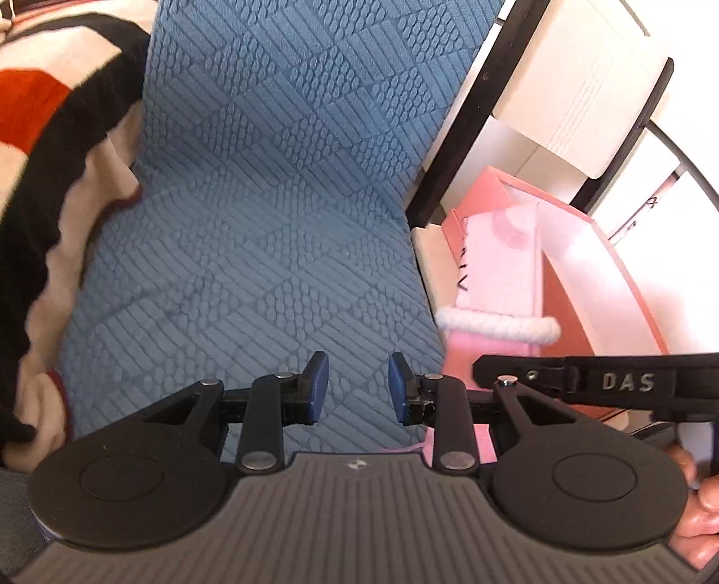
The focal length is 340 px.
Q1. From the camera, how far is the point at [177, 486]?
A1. I'd estimate 47 millimeters.

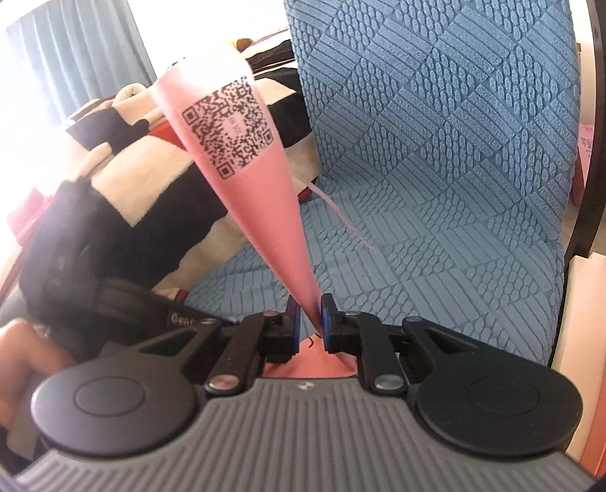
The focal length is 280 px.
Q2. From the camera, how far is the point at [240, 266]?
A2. I'd estimate 319 millimeters.

